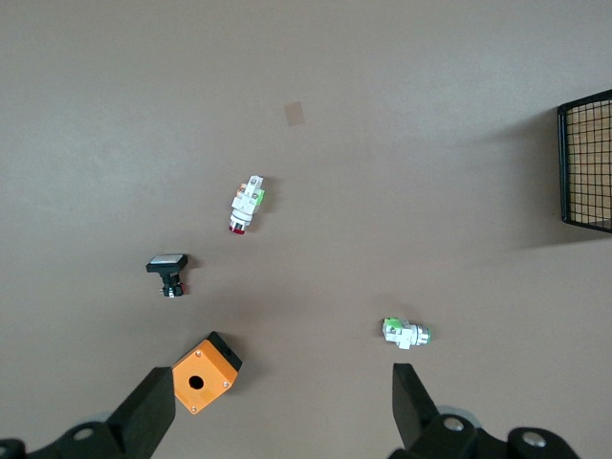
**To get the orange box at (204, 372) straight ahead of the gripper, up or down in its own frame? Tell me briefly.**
The gripper should go down.

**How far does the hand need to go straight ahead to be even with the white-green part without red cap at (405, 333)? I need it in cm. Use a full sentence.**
Only counting the approach direction, the white-green part without red cap at (405, 333) is forward of the fingertip plane by 33.9 centimeters.

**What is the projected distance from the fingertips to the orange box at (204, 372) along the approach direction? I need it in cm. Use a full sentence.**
The remaining forward travel before the fingers are even with the orange box at (204, 372) is 33.7 centimeters.

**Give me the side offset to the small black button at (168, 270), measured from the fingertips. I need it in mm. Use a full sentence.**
The left/right gap between the gripper fingers and the small black button at (168, 270) measures 188 millimeters to the left.

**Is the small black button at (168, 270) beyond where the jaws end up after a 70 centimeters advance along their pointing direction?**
no

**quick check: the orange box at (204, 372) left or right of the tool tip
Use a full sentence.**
Relative to my fingers, the orange box at (204, 372) is on my left.

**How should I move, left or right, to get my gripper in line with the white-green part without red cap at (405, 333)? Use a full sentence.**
With the gripper as reference, the white-green part without red cap at (405, 333) sits to the right.

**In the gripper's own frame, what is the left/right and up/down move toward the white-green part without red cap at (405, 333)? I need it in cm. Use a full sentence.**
Move the gripper 14.4 centimeters to the right and 10.6 centimeters down.

